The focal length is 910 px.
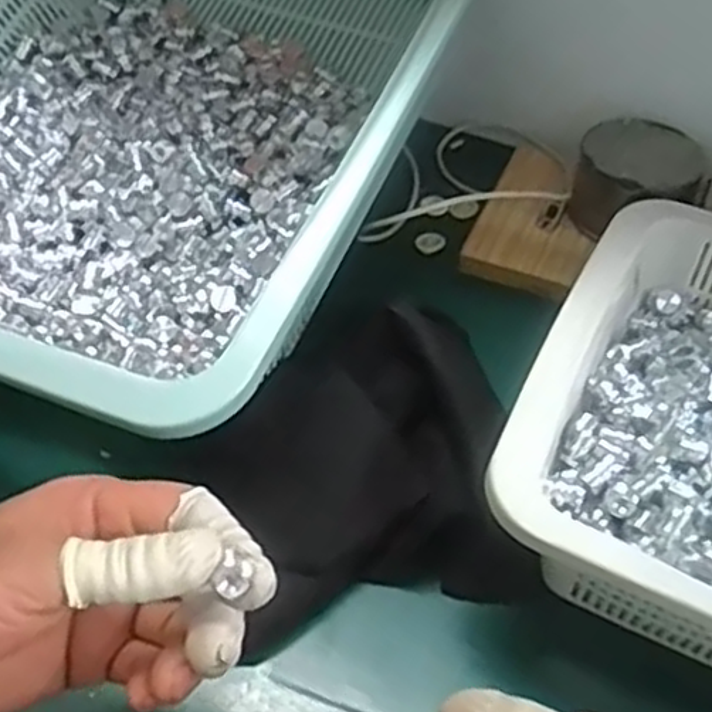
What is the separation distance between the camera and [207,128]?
56.2 cm

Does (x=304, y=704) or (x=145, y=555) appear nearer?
(x=145, y=555)

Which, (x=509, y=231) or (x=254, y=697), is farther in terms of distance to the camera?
(x=509, y=231)

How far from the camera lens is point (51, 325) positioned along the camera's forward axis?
45.8 cm

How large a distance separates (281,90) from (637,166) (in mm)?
228

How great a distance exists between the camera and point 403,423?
45.1 centimetres

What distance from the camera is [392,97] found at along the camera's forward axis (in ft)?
1.428

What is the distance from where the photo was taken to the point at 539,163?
25.34 inches

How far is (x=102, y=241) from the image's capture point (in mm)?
507

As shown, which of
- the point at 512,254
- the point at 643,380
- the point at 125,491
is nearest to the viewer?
the point at 125,491

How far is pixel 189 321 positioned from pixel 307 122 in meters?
0.154

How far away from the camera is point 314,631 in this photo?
1.384ft

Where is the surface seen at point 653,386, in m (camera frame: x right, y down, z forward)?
(0.148, 0.015, 0.451)

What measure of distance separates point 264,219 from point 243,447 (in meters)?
0.138

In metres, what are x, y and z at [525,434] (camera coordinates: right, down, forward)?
(0.072, 0.034, 0.387)

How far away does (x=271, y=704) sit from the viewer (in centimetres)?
39.4

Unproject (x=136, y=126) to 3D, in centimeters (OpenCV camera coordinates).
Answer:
(-13.3, -13.9, 55.9)

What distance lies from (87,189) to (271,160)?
106 mm

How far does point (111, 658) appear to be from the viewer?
0.334 metres

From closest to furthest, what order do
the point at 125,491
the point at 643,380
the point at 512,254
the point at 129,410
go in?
the point at 125,491 → the point at 129,410 → the point at 643,380 → the point at 512,254

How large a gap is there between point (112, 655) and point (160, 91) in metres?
0.378

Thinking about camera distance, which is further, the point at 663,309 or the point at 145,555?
the point at 663,309

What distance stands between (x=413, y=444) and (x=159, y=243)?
0.612 feet
